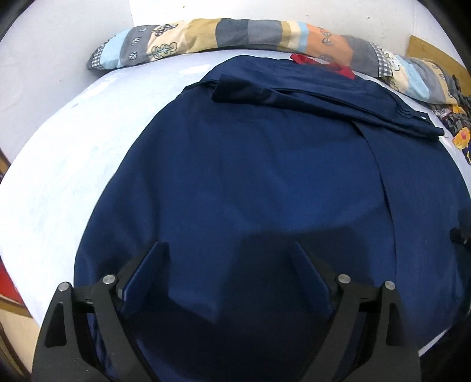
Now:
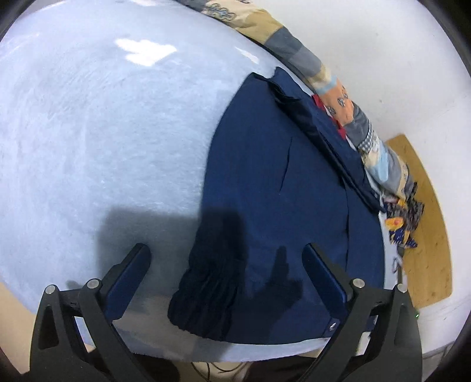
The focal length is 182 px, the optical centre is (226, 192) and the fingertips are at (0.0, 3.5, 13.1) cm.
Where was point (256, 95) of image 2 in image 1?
[184, 106]
